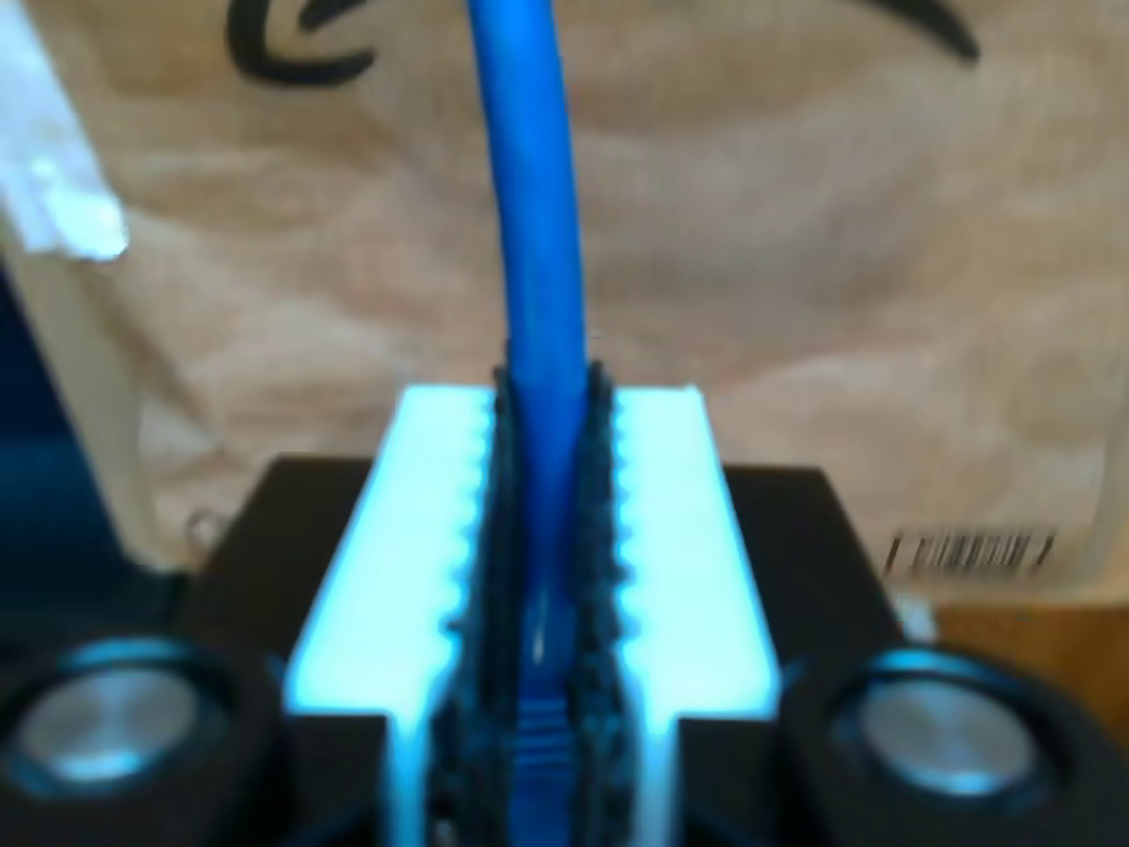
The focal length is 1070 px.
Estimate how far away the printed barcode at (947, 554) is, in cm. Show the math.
Real size: about 8.6 cm
Edge pixels: (888, 554), (1048, 554)
Apparent size = 1048 - 888 = 160 px
Distance = focal length * real size / apparent size = 1070 * 8.6 / 160 = 57.5 cm
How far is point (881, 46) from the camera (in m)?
0.394
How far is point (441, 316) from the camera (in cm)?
47.3
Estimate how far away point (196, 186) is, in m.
0.439
